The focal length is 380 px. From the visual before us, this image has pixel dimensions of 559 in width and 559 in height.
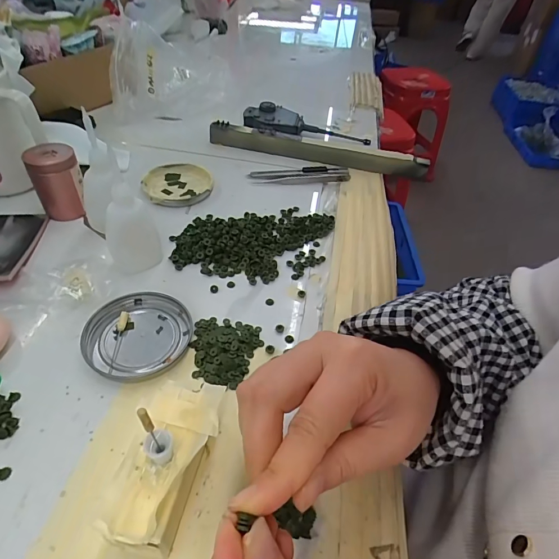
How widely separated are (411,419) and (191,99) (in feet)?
1.967

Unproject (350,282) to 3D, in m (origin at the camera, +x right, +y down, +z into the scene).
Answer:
(0.066, 0.002, 0.350)

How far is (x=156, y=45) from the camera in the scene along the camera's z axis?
1.842 feet

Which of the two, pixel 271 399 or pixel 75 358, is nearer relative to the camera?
pixel 271 399

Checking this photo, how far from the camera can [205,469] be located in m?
0.233

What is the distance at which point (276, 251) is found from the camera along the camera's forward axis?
0.376 metres

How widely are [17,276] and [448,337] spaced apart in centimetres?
34.0

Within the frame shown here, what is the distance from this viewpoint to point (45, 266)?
1.115 ft

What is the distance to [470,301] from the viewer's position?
313 mm

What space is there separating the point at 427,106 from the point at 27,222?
1.926 m

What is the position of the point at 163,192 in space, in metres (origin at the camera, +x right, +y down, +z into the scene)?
(-0.134, -0.101, 0.436)

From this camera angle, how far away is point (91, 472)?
0.226 m

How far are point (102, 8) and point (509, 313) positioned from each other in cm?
69.6

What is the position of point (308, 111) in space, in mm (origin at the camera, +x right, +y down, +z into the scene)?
(85, -492, 1098)

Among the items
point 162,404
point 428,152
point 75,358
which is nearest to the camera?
point 162,404

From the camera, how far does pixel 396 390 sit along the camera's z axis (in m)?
0.182

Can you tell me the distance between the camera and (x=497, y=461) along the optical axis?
9.46 inches

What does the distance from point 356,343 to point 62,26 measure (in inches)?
24.14

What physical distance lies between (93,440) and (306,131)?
48.5 centimetres

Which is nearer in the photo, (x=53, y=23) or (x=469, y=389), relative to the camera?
(x=469, y=389)

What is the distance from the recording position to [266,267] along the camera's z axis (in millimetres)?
358

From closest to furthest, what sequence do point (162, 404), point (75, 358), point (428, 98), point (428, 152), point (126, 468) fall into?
point (126, 468) → point (162, 404) → point (75, 358) → point (428, 98) → point (428, 152)

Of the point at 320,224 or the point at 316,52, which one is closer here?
the point at 320,224
